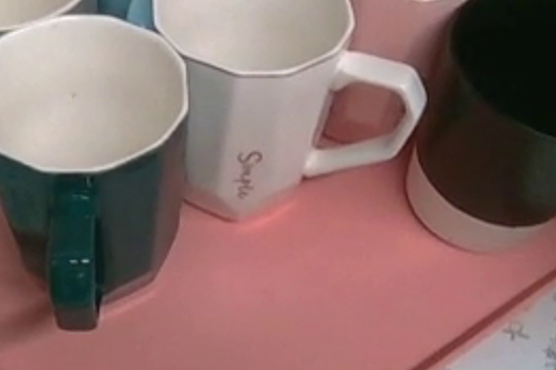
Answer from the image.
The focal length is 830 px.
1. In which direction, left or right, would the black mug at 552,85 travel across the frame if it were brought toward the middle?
left
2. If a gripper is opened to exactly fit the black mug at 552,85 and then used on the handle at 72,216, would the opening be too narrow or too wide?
too wide
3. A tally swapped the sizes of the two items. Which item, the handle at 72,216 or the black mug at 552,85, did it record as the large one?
the handle
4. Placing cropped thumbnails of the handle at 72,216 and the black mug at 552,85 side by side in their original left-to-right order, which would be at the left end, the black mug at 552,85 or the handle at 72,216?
the handle
